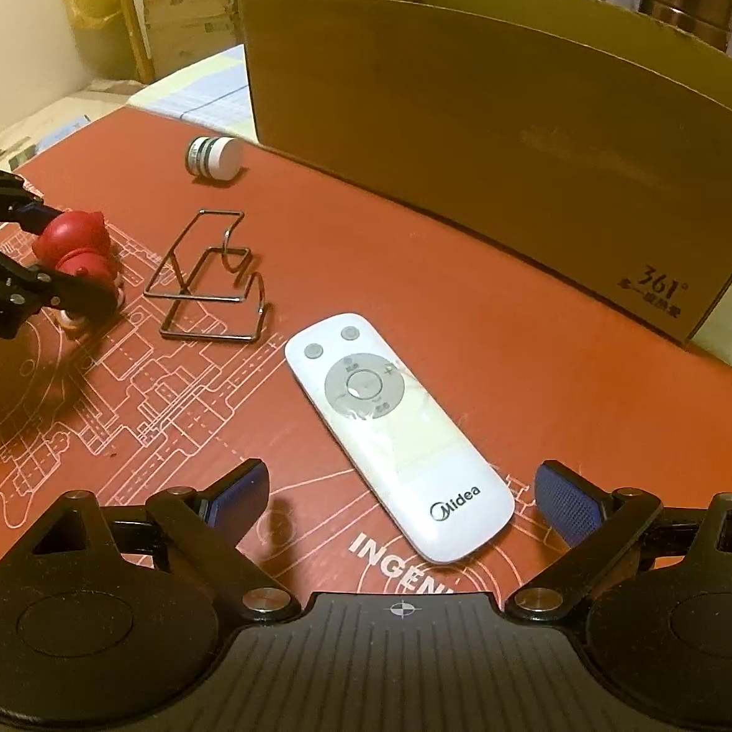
1. the white Midea remote control, width
Use cm.
3.9 centimetres
2. If I'm looking through this camera, how far away is the white Midea remote control in cm?
15.6 centimetres
